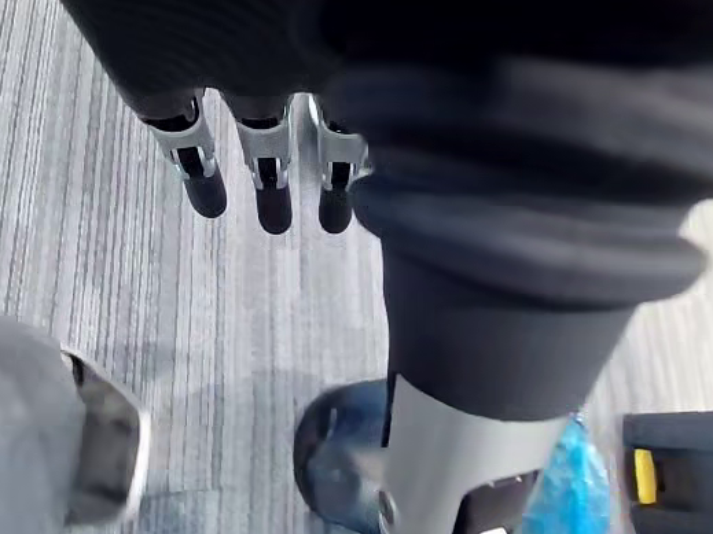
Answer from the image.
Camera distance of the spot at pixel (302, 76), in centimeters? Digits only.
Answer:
7.6
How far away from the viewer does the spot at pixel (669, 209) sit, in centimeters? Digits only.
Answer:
5.4
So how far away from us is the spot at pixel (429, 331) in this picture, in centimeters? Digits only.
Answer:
6.6
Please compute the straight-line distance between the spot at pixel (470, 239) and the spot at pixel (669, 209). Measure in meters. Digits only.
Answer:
0.026
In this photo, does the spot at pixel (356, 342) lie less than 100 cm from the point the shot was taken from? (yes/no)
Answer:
Yes.
